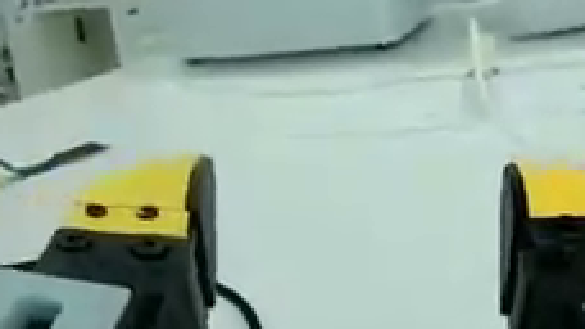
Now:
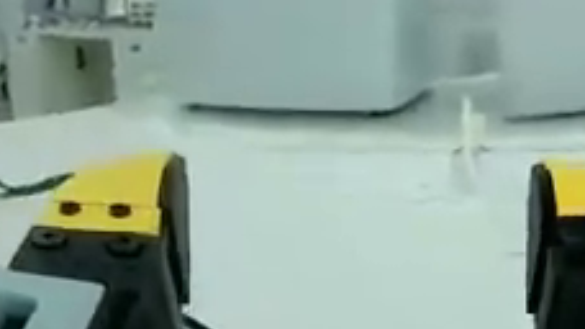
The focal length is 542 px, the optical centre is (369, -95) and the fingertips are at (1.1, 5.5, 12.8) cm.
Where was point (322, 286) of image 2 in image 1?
[346, 233]
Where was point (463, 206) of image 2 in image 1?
[476, 133]
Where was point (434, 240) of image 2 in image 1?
[454, 170]
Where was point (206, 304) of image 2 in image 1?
[231, 269]
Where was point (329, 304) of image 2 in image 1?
[356, 252]
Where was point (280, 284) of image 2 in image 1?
[304, 236]
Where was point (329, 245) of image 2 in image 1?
[348, 188]
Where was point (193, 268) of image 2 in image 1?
[218, 256]
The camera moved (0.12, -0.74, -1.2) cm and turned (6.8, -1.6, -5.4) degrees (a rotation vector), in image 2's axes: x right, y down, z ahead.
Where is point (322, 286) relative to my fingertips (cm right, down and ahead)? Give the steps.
Match in image 1: (346, 233)
Lens distortion: too large to triangulate
Depth ≈ 23.4 cm
Right of the camera ≈ -2.5 cm
Down from the camera ≈ 20.1 cm
Offset = (right, down, depth) − fingertips = (-2.5, 20.1, 23.4) − (1.1, 5.5, 12.8) = (-3.6, 14.6, 10.6) cm
Between the fingers? no
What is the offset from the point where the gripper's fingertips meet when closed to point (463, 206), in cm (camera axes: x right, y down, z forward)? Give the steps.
Match in image 1: (476, 133)
Lens distortion: too large to triangulate
Depth ≈ 33.8 cm
Right of the camera ≈ 6.6 cm
Down from the camera ≈ 21.4 cm
Offset = (right, down, depth) − fingertips = (6.6, 21.4, 33.8) − (1.1, 5.5, 12.8) = (5.5, 15.9, 21.0) cm
Between the fingers? no
